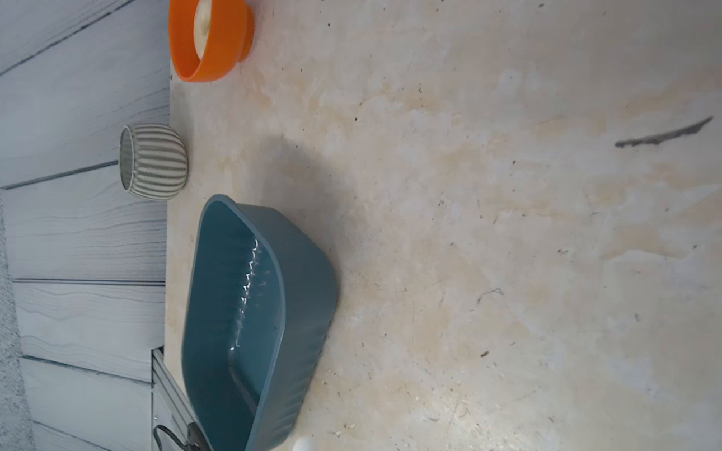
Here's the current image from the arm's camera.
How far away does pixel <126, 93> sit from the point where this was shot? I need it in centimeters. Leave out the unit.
52.4

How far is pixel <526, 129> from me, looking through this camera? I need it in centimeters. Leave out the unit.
21.5

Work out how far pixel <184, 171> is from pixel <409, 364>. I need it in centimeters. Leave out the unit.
40.2

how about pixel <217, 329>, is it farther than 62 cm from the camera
no

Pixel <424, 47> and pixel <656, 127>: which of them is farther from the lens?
pixel <424, 47>

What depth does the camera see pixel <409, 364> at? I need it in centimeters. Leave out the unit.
26.5

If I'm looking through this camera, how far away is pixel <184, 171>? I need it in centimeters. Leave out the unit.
50.5

